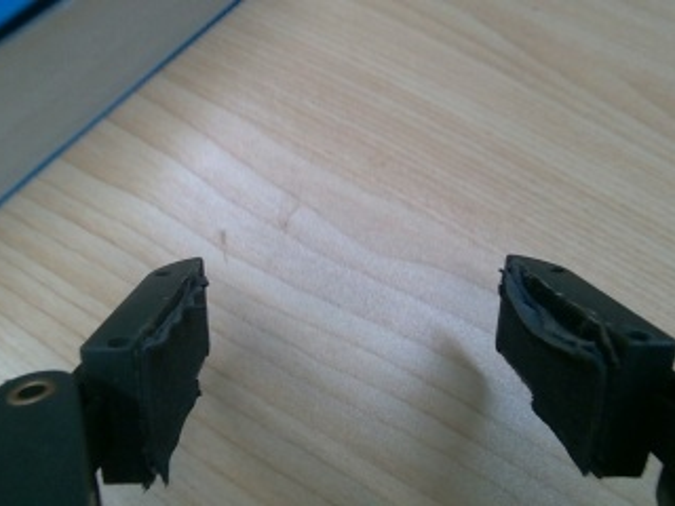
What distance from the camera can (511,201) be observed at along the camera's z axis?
0.14 metres

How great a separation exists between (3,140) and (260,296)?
7.9cm

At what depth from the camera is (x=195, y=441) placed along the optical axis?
3.91 inches

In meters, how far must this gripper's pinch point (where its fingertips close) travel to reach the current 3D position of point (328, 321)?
0.01

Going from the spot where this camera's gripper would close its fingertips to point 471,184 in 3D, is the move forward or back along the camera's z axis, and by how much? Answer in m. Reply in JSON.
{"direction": "forward", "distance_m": 0.028}

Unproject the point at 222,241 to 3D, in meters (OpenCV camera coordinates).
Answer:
(-0.031, -0.003, 0.124)

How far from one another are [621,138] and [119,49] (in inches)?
6.38

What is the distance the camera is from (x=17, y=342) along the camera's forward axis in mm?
105

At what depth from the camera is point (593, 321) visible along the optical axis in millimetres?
70

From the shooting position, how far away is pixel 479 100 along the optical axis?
15.9 centimetres

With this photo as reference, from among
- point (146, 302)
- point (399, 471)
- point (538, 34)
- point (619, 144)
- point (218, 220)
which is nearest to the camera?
point (146, 302)

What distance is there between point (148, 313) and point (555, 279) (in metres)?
0.07

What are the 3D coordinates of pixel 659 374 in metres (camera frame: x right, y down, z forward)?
(0.044, 0.017, 0.064)

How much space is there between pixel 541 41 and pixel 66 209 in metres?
0.17

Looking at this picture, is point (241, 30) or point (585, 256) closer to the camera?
point (585, 256)

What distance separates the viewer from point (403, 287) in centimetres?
12.2

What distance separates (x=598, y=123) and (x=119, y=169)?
15.6cm

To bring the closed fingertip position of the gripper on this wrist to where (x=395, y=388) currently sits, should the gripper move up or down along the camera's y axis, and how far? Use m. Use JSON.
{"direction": "down", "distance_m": 0.024}

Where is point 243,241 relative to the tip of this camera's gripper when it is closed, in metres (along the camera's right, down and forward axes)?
(-0.029, -0.012, 0.012)

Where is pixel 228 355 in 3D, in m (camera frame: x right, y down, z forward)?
(-0.026, 0.025, 0.109)

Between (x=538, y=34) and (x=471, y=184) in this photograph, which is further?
(x=538, y=34)

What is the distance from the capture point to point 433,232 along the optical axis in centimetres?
13.1

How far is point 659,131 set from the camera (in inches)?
6.24

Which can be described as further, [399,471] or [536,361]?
[399,471]

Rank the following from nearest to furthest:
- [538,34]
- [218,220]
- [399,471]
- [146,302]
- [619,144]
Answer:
[146,302]
[399,471]
[218,220]
[619,144]
[538,34]

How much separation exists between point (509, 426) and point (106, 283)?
0.343ft

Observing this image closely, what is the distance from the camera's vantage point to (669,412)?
64 mm
